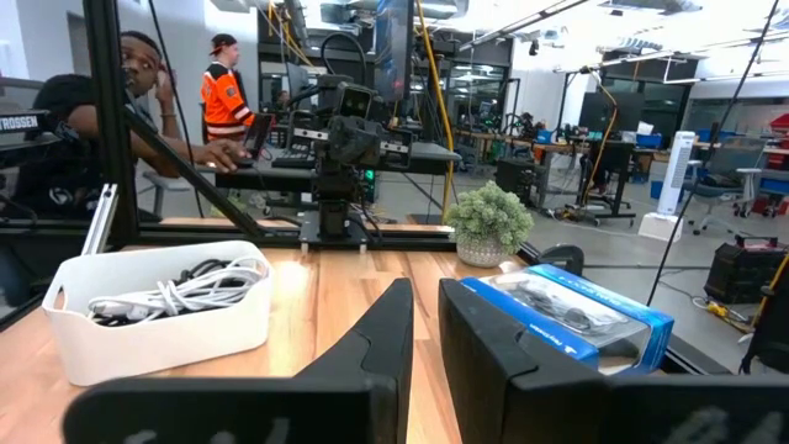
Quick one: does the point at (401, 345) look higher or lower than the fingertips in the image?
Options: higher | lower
lower
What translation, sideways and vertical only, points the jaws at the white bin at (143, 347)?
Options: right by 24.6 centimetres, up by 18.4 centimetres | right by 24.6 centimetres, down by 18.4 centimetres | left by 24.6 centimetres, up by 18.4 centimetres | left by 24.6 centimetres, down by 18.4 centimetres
left by 24.6 centimetres, down by 18.4 centimetres
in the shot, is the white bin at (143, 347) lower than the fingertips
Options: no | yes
yes
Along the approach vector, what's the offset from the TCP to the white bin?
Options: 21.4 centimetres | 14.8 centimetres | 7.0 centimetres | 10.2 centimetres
21.4 centimetres
